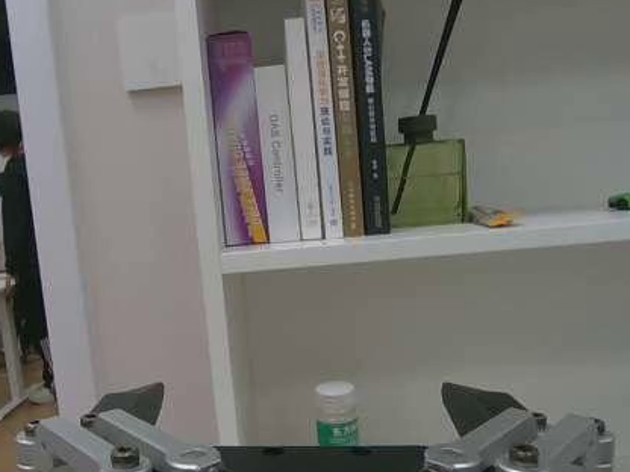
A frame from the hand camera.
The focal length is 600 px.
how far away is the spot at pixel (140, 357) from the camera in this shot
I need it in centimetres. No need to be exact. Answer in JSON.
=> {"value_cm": 78}
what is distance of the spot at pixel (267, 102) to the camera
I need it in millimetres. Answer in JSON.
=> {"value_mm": 572}
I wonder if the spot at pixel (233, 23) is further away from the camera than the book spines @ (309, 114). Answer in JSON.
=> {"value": true}
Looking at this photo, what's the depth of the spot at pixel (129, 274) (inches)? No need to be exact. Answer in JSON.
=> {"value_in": 30}
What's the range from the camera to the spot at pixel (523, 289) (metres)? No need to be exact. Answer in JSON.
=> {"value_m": 0.79}
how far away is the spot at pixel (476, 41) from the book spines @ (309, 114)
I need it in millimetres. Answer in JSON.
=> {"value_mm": 307}
